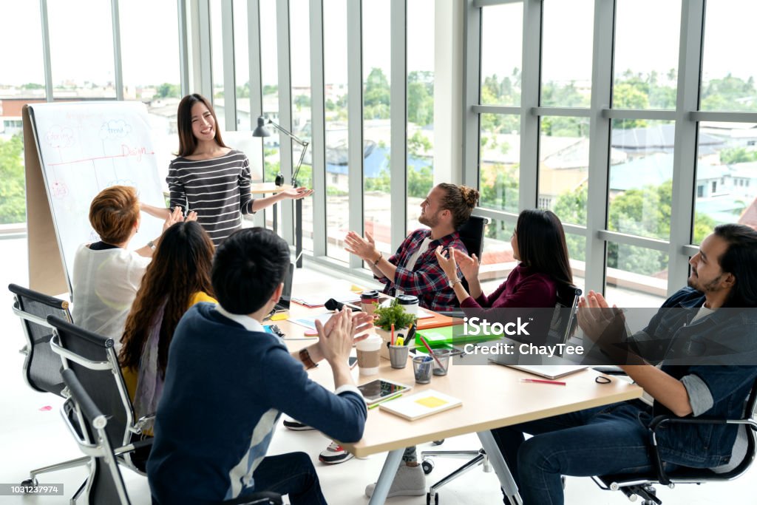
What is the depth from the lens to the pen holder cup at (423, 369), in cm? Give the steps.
Edges: (422, 355), (422, 384)
Actual span across the line of sight: about 9.1 cm
Span in the image = 384 - 355 = 29 px
Focal length: about 780 px
Distance from the camera = focal length * actual span / span in the image = 780 * 9.1 / 29 = 244.8 cm
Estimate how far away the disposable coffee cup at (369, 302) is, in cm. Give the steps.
Edges: (369, 290), (369, 314)
Actual span across the line of sight: about 9.8 cm
Span in the image = 314 - 290 = 24 px
Distance from the camera = focal length * actual span / span in the image = 780 * 9.8 / 24 = 318.5 cm
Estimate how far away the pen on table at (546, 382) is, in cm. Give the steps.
Edges: (520, 379), (566, 383)
Actual span across the line of sight: about 14.3 cm
Span in the image = sqrt((566 - 520)^2 + (383 - 379)^2) = 46 px
Distance from the camera = focal length * actual span / span in the image = 780 * 14.3 / 46 = 242.5 cm
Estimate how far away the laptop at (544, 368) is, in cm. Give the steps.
Edges: (488, 358), (585, 369)
Actual span across the line of sight: about 31.8 cm
Span in the image = sqrt((585 - 488)^2 + (369 - 358)^2) = 98 px
Distance from the camera = focal length * actual span / span in the image = 780 * 31.8 / 98 = 253.1 cm
